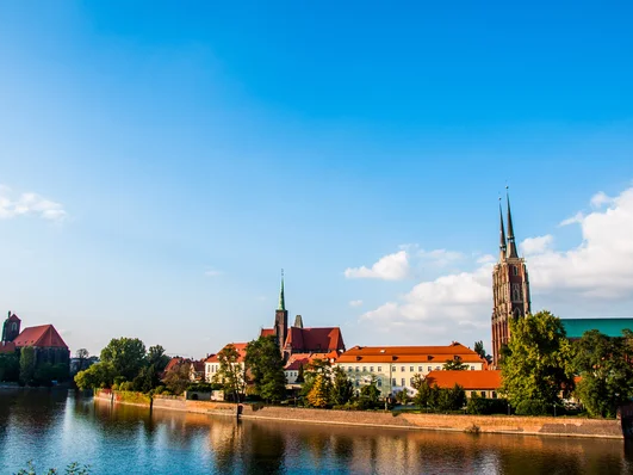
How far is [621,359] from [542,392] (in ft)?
28.8

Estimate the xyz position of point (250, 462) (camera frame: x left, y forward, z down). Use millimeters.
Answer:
(5307, 44684, 18186)

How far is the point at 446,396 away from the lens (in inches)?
2566

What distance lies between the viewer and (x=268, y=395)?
78.7 metres

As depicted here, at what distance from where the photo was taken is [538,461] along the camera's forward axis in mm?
44711

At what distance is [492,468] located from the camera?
1660 inches

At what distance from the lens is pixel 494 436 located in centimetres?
5828

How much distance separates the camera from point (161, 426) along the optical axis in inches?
2641

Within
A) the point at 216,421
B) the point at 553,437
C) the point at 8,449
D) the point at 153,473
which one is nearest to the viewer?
the point at 153,473

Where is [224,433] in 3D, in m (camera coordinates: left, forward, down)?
(10.17, 61.13, 21.72)

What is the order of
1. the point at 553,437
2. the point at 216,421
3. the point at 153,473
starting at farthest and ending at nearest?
the point at 216,421 → the point at 553,437 → the point at 153,473

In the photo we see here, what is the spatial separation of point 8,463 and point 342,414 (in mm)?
37630

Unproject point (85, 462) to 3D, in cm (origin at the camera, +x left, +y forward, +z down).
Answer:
(1868, 4446, 1816)

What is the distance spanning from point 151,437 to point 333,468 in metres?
24.6

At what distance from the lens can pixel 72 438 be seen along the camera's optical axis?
56.3 meters

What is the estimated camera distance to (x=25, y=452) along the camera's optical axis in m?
47.5

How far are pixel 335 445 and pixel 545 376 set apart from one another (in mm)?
26334

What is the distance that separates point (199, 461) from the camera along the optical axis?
45414mm

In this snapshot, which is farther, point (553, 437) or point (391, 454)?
point (553, 437)

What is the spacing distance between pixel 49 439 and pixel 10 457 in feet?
33.8

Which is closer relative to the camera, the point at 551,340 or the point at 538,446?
the point at 538,446

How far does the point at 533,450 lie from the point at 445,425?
46.5 feet
